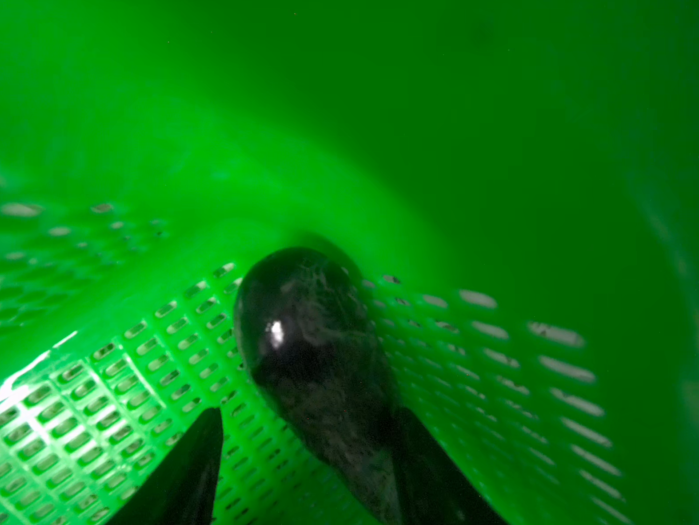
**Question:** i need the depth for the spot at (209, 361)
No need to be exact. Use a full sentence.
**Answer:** From the lens, the spot at (209, 361) is about 108 mm away.

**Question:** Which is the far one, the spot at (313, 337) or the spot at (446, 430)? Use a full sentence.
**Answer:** Given the spot at (313, 337) and the spot at (446, 430), the farther one from the lens is the spot at (446, 430).

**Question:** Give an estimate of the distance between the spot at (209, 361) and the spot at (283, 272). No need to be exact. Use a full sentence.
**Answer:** The spot at (209, 361) and the spot at (283, 272) are 55 mm apart.

